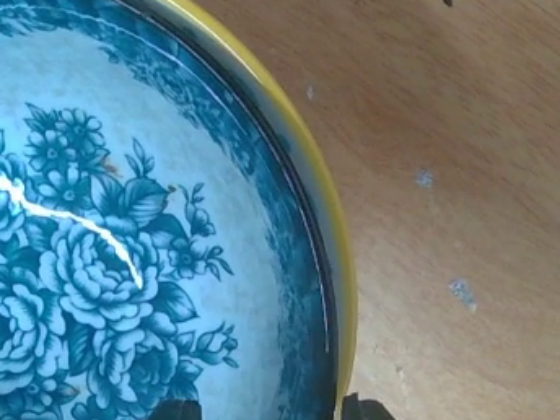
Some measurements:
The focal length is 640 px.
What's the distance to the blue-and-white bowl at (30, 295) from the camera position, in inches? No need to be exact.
I'd estimate 5 inches.
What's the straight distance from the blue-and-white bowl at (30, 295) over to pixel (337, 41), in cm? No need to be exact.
9 centimetres
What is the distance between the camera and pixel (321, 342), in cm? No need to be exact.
Its depth is about 11 centimetres.
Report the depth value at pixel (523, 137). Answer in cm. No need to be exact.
I'd say 15 centimetres.
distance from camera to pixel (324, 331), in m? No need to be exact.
The camera is 0.10 metres from pixel (324, 331).
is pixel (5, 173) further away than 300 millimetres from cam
No
